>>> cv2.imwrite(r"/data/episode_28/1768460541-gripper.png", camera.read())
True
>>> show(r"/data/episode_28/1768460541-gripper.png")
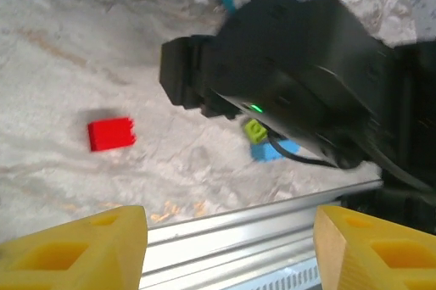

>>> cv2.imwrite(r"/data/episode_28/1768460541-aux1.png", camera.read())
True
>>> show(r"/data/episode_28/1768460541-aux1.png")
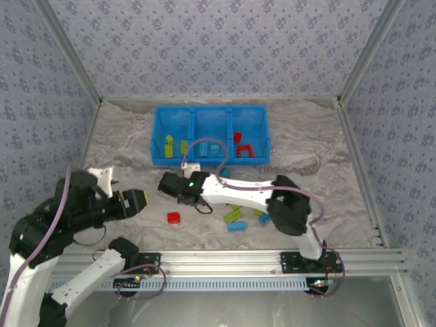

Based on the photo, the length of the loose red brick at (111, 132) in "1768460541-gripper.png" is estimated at 4 centimeters.
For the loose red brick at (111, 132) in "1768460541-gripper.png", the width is 3 centimeters.
